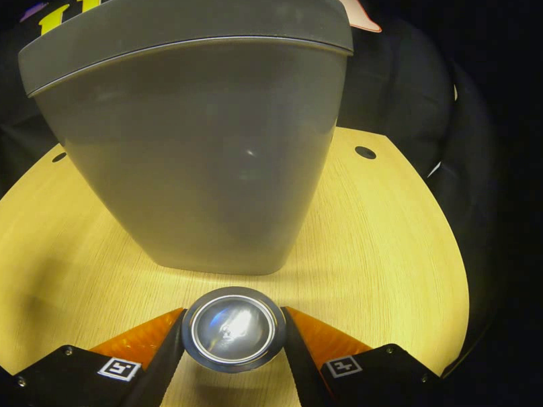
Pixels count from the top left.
Query: How far back from the lens is the spot at pixel (80, 303), in mm?
Result: 145 mm
Query: Give the depth of the spot at pixel (366, 250) relative to the camera. (in mm)
Result: 244 mm
Query: depth from camera for the spot at pixel (366, 222)
(in mm)
Result: 276 mm
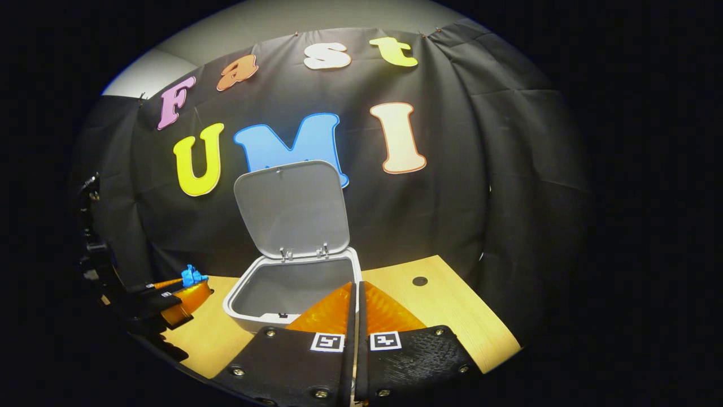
Query: How far back from the lens is the spot at pixel (295, 278), in mm?
Result: 315 mm
Query: Give the depth of the spot at pixel (445, 144) relative to the camera. (in mm)
Result: 585 mm
Query: depth from camera for the spot at pixel (295, 165)
(in mm)
Result: 270 mm
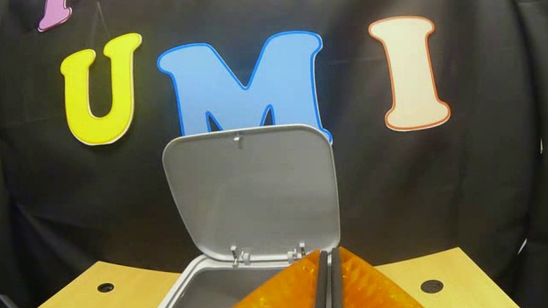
Query: How far back from the lens is the spot at pixel (405, 132), in mm?
Result: 546 mm
Query: Give the depth of the spot at pixel (389, 57) relative to the camera. (in mm)
Result: 519 mm
Query: depth from camera for the spot at pixel (298, 307)
(in mm)
Result: 90 mm
